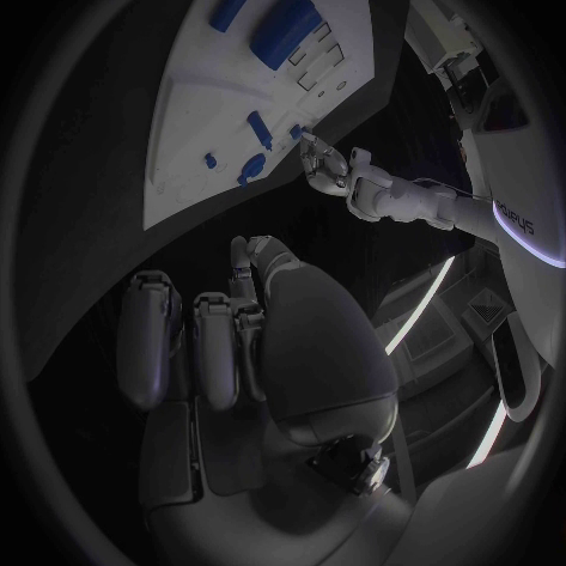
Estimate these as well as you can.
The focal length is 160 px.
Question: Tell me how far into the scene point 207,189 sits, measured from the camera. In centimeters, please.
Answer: I'd say 28 centimeters.

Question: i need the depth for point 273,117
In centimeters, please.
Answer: About 21 centimeters.

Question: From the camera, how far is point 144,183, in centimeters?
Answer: Roughly 14 centimeters from the viewpoint.

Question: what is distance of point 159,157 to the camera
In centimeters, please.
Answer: Maybe 12 centimeters.

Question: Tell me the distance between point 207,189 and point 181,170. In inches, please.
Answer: Roughly 5 inches.

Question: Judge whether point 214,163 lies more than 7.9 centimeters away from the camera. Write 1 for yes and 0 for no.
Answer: 1

